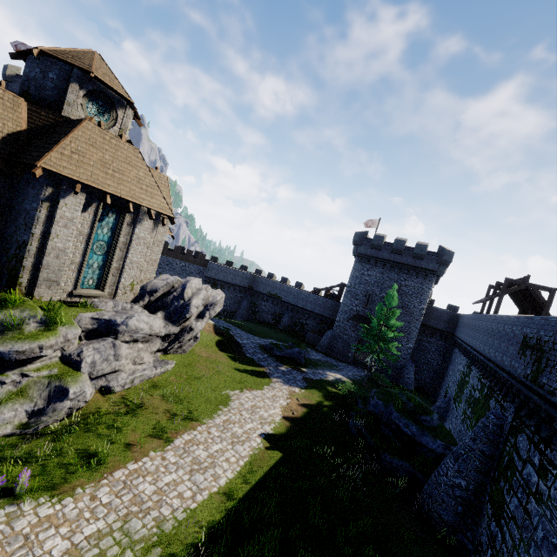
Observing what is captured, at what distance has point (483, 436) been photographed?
494 inches

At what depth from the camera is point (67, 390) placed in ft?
37.0

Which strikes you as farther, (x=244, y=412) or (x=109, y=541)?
(x=244, y=412)

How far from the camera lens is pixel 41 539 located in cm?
748

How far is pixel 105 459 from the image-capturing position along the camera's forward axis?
1031cm

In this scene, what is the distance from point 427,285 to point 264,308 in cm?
2513

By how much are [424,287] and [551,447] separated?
27304 mm

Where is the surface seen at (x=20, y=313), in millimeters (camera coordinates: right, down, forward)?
(-10236, 1398, 11047)

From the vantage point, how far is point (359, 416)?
19188 millimetres

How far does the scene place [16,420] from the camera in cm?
1040

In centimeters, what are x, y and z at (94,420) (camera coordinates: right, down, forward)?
(-776, 600, 1173)

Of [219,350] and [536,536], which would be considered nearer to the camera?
[536,536]

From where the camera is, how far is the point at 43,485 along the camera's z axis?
29.0ft

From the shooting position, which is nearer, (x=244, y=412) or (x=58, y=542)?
(x=58, y=542)

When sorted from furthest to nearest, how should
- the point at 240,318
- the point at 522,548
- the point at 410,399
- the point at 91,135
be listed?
the point at 240,318 > the point at 410,399 > the point at 91,135 > the point at 522,548

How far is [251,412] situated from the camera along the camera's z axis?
55.8 ft

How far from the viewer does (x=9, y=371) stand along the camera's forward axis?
35.0 feet

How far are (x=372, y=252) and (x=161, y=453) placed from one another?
32.0 metres

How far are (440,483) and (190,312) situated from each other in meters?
16.1

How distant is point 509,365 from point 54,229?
69.9 feet

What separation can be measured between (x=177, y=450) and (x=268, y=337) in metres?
23.6

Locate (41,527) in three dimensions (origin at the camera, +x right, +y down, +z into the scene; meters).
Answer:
(-6.58, 6.92, 7.73)

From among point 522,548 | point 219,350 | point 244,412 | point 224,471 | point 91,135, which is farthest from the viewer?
point 219,350
